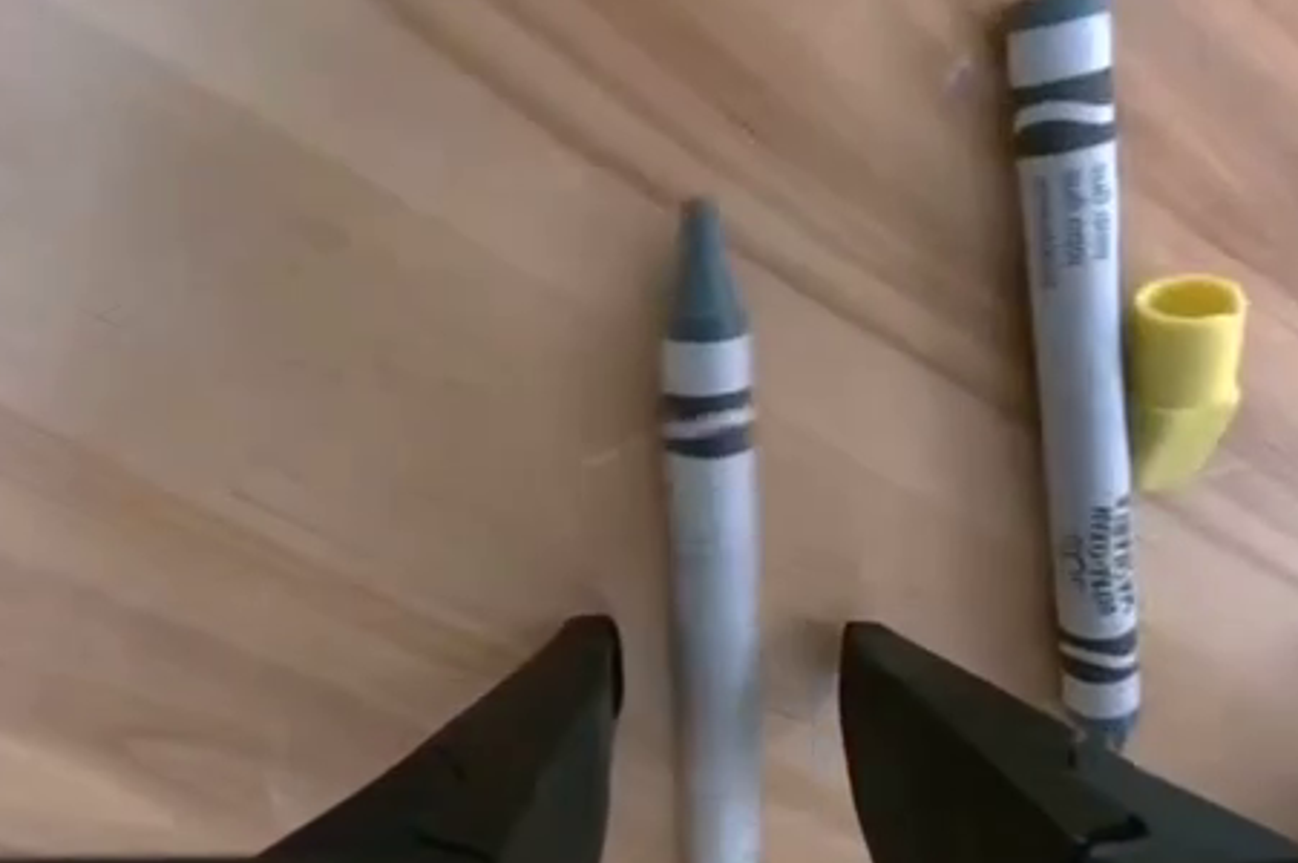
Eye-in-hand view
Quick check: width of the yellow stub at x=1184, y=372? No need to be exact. ~1 cm.
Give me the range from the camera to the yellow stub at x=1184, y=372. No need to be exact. ~9 cm.
